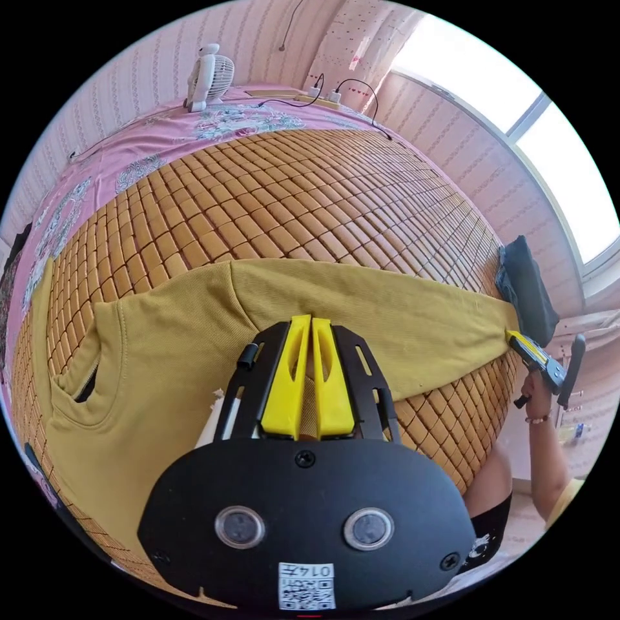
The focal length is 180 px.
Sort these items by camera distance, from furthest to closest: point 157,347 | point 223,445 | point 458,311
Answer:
point 458,311 > point 157,347 > point 223,445

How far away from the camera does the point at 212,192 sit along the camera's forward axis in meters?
0.204

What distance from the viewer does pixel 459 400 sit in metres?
0.198

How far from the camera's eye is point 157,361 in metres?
0.131

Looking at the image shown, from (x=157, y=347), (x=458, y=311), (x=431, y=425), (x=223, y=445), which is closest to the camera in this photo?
(x=223, y=445)

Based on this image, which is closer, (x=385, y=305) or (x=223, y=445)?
(x=223, y=445)

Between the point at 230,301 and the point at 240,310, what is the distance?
1.2 centimetres

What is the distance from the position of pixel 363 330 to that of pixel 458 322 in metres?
0.170

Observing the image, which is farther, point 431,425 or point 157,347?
point 431,425

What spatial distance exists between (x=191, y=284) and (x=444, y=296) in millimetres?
318

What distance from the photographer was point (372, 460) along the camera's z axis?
0.044 m

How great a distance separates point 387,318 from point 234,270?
0.163 metres

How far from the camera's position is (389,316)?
187 millimetres

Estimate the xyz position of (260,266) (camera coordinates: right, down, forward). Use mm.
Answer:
(-52, -48, 170)

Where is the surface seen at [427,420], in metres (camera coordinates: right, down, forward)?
(0.141, 0.129, 0.176)

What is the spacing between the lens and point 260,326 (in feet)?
0.516

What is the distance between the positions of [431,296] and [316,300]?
164 millimetres

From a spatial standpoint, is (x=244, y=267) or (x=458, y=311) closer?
(x=244, y=267)

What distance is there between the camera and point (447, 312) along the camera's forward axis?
8.50 inches

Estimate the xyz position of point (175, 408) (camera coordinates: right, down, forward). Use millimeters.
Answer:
(-127, 85, 125)

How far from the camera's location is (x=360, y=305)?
187mm

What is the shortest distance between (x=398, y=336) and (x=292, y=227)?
0.181 metres

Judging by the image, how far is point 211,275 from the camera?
156 millimetres
